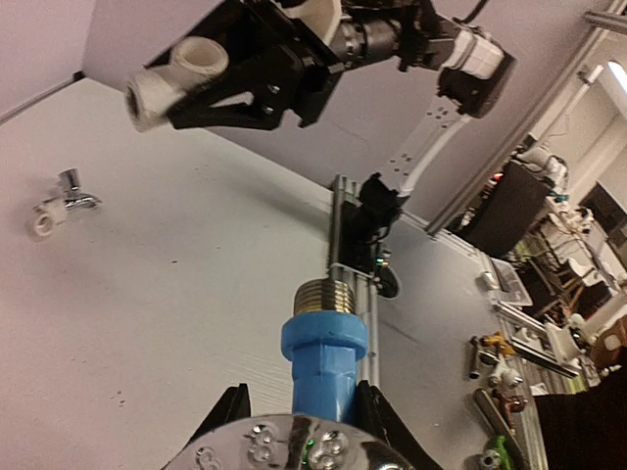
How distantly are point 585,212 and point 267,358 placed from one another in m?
2.938

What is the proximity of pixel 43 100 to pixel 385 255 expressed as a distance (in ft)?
2.700

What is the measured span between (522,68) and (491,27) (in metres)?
0.122

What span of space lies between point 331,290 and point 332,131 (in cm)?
69.3

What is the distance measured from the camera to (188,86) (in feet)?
0.555

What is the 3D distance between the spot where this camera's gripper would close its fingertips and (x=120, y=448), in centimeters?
30.9

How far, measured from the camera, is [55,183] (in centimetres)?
43.2

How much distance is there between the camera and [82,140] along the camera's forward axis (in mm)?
520

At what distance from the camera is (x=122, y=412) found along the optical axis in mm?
288

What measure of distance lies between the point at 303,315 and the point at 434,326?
0.613m

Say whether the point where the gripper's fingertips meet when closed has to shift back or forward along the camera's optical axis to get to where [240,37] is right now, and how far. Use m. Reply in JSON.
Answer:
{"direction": "forward", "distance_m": 0.106}

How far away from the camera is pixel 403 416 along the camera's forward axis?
0.441 metres

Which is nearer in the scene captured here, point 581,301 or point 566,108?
point 566,108

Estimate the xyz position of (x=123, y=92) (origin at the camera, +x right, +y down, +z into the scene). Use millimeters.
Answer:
(-442, -334, 685)

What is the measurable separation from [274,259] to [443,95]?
400 millimetres

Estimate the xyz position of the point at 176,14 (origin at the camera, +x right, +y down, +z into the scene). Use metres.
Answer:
(-0.285, -0.477, 0.596)

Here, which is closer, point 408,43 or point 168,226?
point 408,43

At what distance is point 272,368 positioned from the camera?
420mm

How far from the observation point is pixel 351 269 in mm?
613

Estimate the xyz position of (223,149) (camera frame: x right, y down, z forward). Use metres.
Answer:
(-0.182, -0.179, 0.717)

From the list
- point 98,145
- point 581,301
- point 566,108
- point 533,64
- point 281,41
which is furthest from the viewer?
point 581,301

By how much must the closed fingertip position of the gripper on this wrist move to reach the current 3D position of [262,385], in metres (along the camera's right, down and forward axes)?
(-0.056, 0.149, 0.301)

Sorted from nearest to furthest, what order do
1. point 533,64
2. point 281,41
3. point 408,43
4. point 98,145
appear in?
point 281,41 → point 408,43 → point 98,145 → point 533,64

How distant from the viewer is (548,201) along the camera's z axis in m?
2.341

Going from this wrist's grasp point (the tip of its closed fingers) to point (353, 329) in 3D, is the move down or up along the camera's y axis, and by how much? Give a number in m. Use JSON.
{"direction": "up", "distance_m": 0.023}

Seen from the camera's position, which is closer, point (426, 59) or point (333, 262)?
point (426, 59)

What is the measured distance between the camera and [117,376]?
12.28 inches
